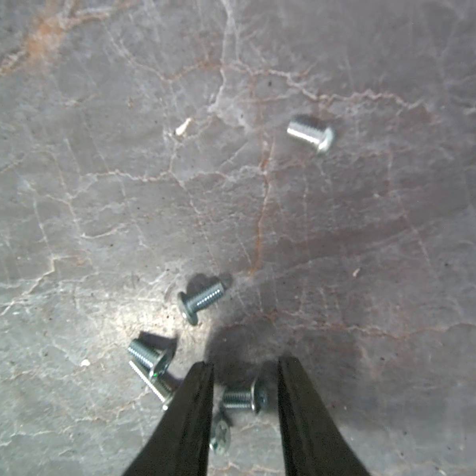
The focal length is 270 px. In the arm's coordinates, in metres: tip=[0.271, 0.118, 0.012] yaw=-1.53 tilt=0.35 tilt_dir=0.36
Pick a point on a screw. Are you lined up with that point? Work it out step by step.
Screw: pixel (321, 136)
Going straight down, the gripper lands at: (248, 372)
Error right in the picture ~ 0.022 m
Error up in the picture ~ 0.078 m
Picture right, in the arm's axes = (cos(yaw), sin(yaw)) = (cos(-1.53), sin(-1.53)) = (0.041, -0.999)
Picture up, in the arm's axes = (-sin(yaw), cos(yaw)) = (0.999, 0.041)
Move = error right * picture right + error up * picture up = 0.022 * (0.041, -0.999) + 0.078 * (0.999, 0.041) = (0.079, -0.019) m
Goal = tip + move = (0.271, 0.118) + (0.079, -0.019) = (0.350, 0.099) m
Length of the move = sqrt(0.079**2 + (-0.019)**2) = 0.081 m
Lined up (within 0.02 m)? 0.081 >= 0.02, so no
